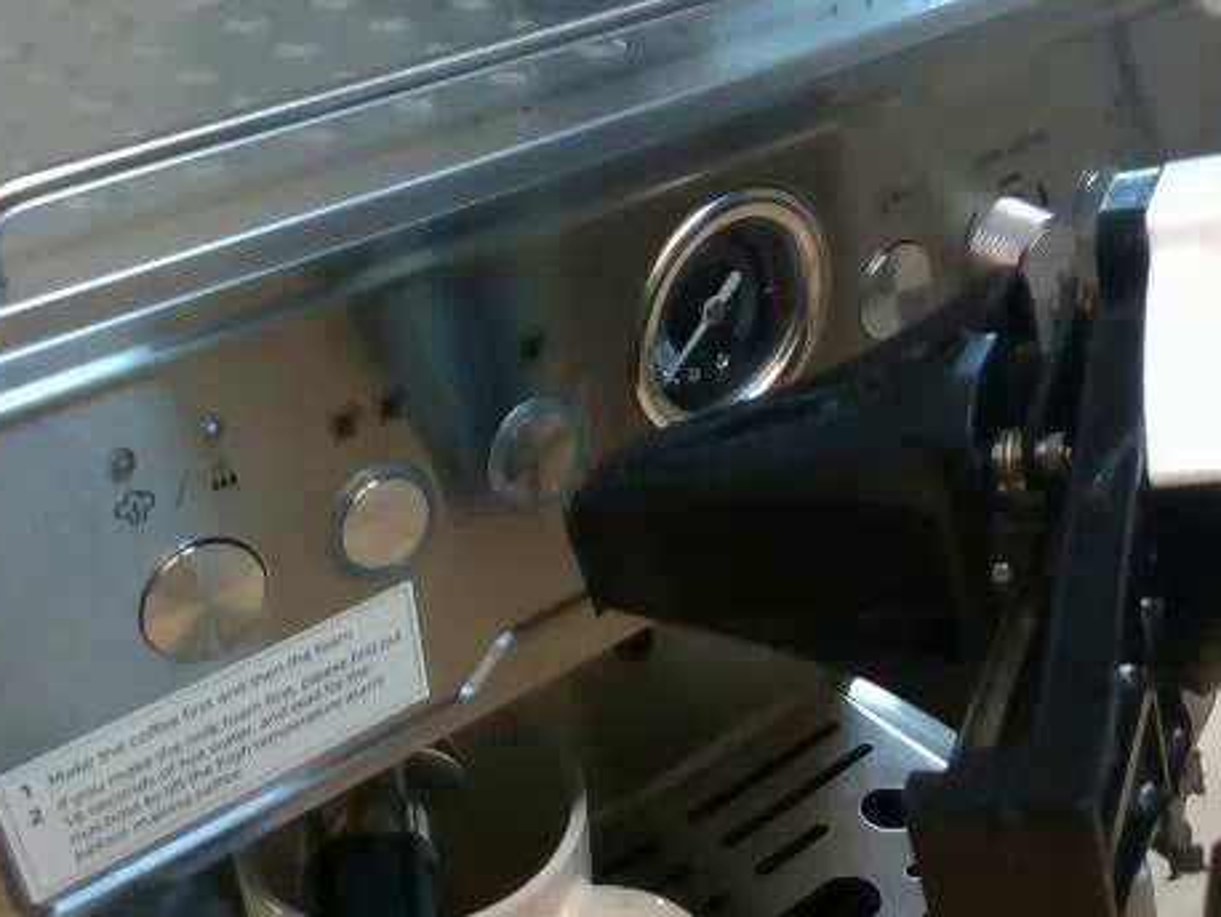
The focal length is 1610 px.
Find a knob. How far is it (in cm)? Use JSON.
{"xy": [203, 601], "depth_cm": 23.2}
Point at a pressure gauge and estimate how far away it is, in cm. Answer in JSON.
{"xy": [737, 289], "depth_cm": 28.2}
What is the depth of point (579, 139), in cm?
24.3
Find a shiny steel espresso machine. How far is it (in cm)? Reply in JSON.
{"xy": [185, 483], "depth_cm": 22.1}
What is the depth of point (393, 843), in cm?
30.0
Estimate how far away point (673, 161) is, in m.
0.255
